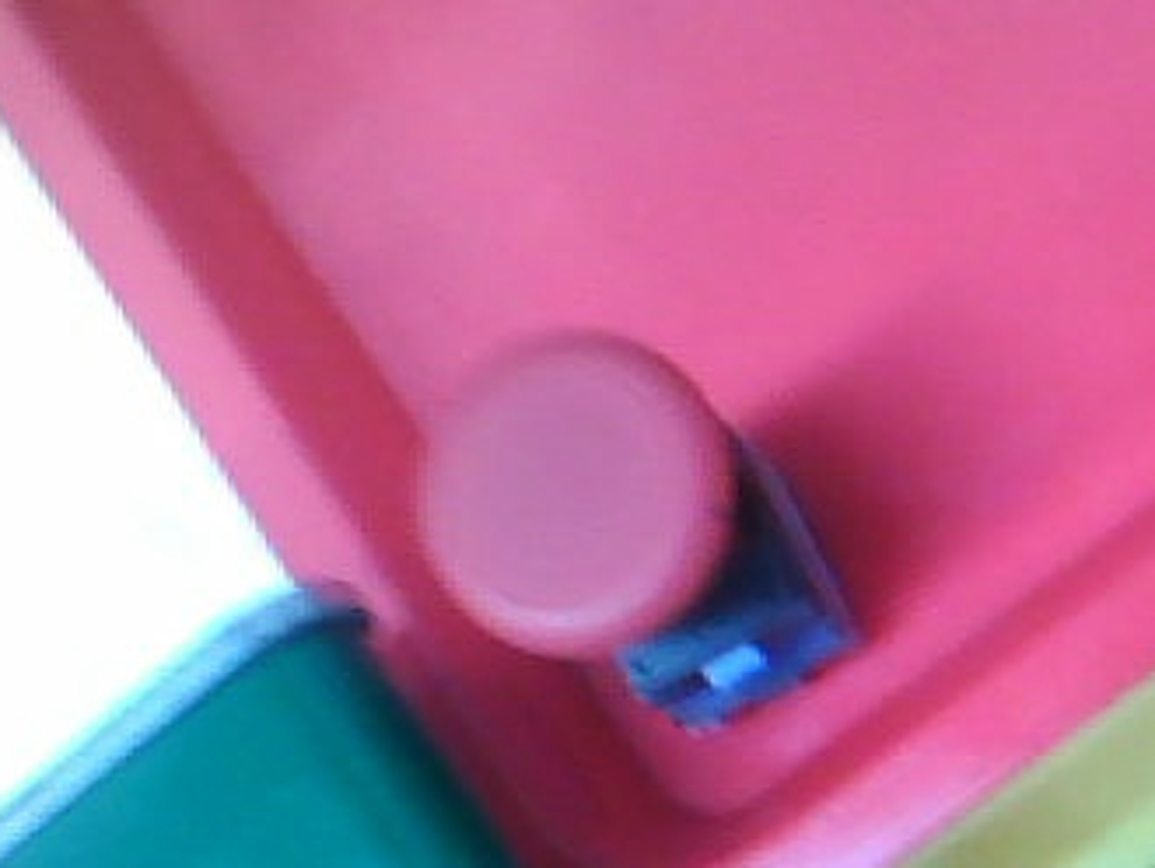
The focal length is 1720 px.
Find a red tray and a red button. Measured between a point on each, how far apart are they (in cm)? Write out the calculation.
Red tray: at (1104, 218), depth ≈ 26.7 cm
Red button: at (582, 463), depth ≈ 19.9 cm
Difference across the image ≈ 8.6 cm
Depth difference = 26.7 - 19.9 = 6.8 cm
Straight-line distance = sqrt(difference across the image^2 + depth difference^2) = sqrt(8.6^2 + 6.8^2) = 11.0 cm
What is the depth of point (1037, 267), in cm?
26.9
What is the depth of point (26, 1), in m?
0.29
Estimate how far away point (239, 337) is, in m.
0.27
